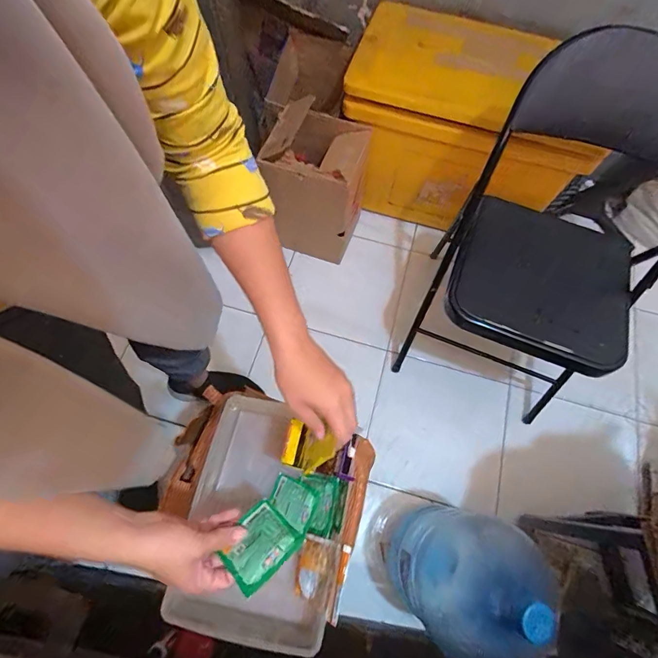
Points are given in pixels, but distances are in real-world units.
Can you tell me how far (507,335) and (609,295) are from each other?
1.080ft

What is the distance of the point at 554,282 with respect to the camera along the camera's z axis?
39.46 inches

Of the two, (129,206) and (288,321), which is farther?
(288,321)

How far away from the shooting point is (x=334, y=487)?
0.51 meters

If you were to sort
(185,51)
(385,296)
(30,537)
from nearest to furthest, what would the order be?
(185,51), (30,537), (385,296)

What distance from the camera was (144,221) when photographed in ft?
0.94

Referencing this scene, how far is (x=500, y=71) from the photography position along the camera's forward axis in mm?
1150

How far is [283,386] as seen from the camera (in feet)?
1.31

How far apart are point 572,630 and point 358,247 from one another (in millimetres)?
1262

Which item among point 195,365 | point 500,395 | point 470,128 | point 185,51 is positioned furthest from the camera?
point 500,395

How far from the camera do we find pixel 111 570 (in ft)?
3.17

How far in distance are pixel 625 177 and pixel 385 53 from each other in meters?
0.92

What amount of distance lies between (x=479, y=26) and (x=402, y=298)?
0.84m

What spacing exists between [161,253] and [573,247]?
1.01m

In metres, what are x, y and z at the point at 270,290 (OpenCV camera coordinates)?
(-0.060, -0.040, 0.391)

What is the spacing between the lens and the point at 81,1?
0.17 meters

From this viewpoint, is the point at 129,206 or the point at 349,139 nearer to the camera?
the point at 129,206

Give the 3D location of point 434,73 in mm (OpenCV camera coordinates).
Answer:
(333, -805, 1206)

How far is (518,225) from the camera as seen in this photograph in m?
1.03

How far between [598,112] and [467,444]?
2.839 ft

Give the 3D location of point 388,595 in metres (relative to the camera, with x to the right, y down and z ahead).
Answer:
(0.152, 0.685, 0.985)

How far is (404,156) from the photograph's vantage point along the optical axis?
117.0 centimetres
